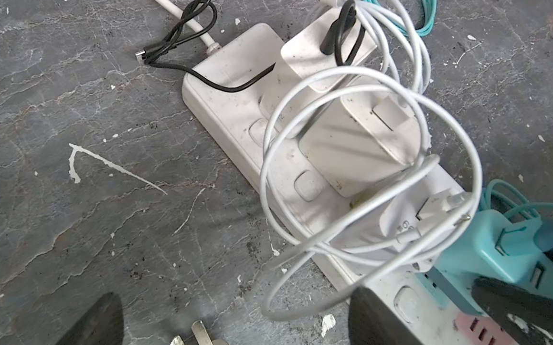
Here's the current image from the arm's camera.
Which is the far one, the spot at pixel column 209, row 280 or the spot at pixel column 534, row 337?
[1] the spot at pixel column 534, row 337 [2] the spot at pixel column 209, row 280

[2]

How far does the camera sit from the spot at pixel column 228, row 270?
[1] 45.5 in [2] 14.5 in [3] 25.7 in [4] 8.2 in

[4]

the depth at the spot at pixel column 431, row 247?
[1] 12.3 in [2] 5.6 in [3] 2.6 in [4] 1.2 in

[2]

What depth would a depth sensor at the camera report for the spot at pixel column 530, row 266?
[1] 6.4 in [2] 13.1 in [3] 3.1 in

[1]

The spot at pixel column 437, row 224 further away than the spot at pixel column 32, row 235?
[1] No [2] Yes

[1]

